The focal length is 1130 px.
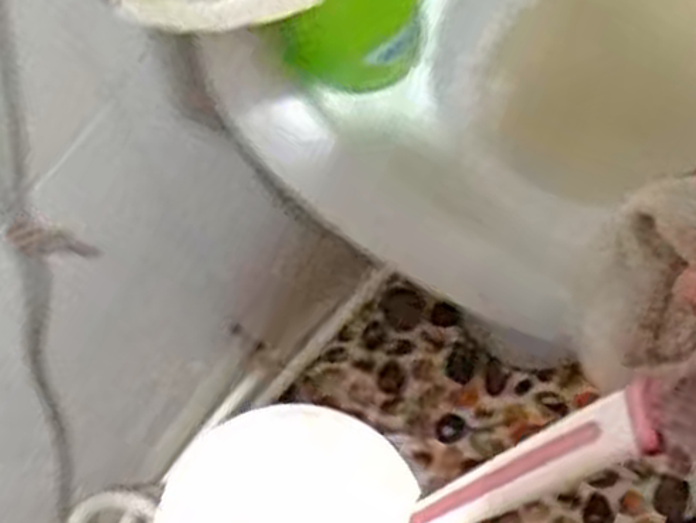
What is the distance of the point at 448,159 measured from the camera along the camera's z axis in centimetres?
69.6

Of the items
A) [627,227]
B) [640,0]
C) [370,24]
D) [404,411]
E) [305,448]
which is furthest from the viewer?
[404,411]

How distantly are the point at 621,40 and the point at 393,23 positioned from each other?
0.262 meters

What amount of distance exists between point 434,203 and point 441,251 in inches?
1.16

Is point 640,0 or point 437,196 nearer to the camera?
point 437,196

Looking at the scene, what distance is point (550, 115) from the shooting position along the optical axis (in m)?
0.892

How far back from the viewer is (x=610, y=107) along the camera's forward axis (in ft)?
2.921

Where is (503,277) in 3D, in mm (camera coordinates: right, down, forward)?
(95, 9, 678)

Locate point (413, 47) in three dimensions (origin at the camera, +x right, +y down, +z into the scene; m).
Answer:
(0.040, -0.131, 0.689)

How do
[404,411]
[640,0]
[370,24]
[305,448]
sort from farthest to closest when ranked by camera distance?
[404,411]
[640,0]
[370,24]
[305,448]

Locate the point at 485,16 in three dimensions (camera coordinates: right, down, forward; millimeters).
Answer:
(103, -183, 834)

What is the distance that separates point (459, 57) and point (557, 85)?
8.5 centimetres

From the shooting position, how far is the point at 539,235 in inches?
27.40

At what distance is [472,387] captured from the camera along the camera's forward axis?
1.424m

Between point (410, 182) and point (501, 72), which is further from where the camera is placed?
point (501, 72)

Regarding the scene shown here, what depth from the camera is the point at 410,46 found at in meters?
0.686

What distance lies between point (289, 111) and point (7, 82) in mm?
156

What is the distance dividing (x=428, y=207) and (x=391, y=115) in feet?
0.200

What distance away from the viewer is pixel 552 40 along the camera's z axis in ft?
2.783

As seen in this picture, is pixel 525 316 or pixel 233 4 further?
pixel 525 316

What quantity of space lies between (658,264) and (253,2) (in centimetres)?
17.3

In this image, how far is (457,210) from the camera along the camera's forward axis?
2.237 ft

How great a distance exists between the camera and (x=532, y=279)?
0.678m
